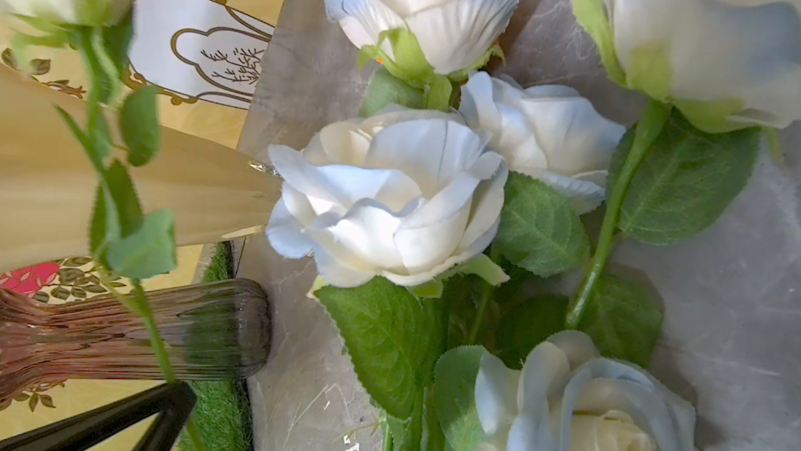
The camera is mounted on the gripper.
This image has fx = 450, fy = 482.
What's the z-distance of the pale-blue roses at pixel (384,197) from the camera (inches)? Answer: roughly 5.7 in
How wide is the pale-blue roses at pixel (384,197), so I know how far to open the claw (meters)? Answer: roughly 0.075 m
